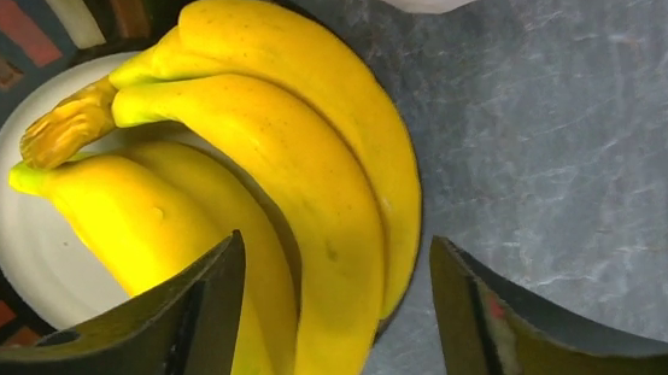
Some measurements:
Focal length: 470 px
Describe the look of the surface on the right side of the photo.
It is grey with a mottled, blotchy texture.
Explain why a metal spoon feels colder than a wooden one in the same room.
Metal conducts heat away from your hand faster than wood does.
Give the distance from the end effector fingertips to the bananas at x=303, y=173. I need it in inches.
~1.2 inches
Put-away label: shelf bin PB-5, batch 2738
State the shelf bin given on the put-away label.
Shelf bin PB-5
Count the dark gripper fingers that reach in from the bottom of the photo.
There are two dark gripper fingers.
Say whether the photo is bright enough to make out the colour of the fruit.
Yes, the lighting is bright enough to see that the fruit is yellow.
